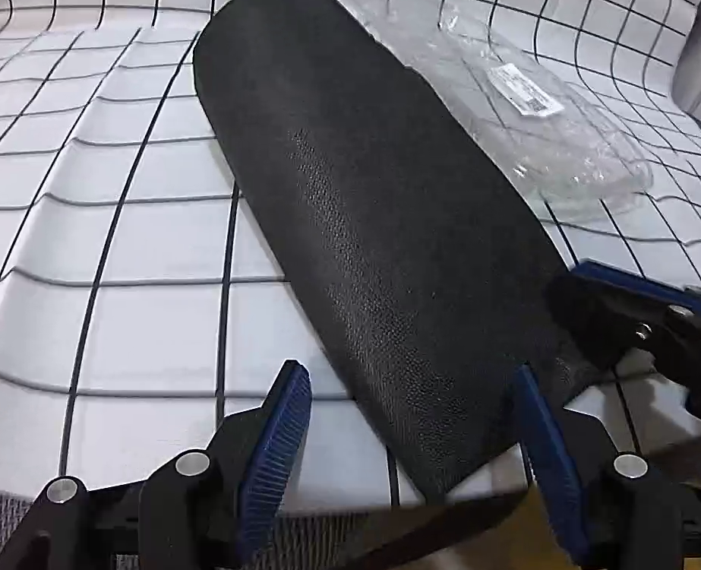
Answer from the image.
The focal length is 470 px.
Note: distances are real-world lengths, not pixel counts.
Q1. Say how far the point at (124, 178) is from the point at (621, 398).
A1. approx. 8.3 inches

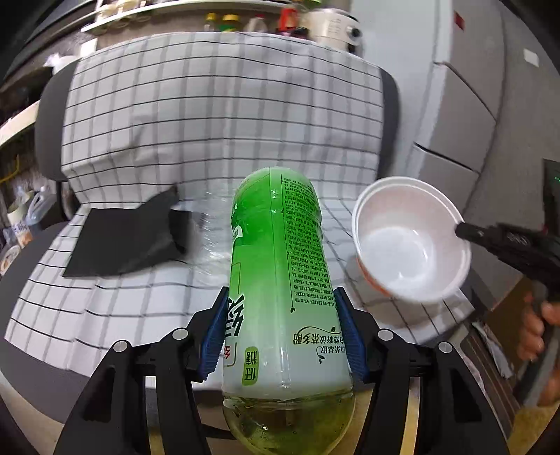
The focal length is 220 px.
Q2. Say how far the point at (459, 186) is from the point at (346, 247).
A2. approx. 26.3 inches

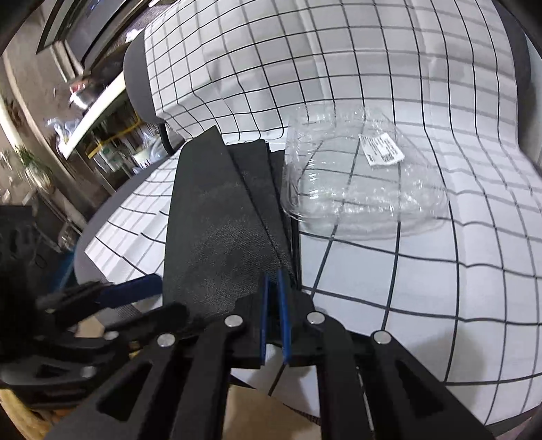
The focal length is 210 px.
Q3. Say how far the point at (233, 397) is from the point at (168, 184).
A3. approx. 13.0 inches

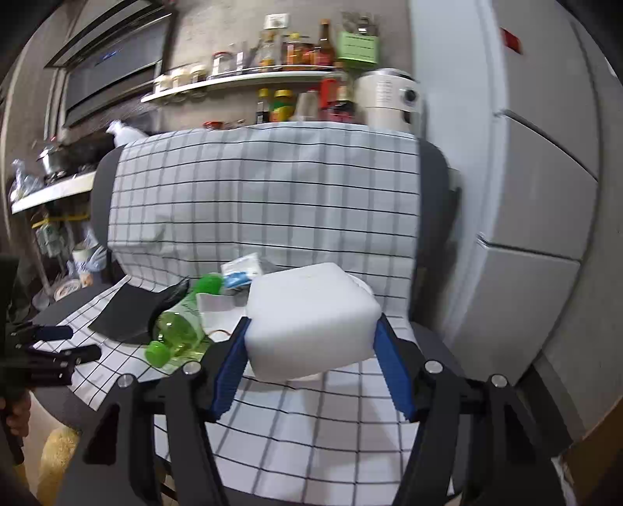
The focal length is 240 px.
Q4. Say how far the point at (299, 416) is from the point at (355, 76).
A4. approx. 38.0 inches

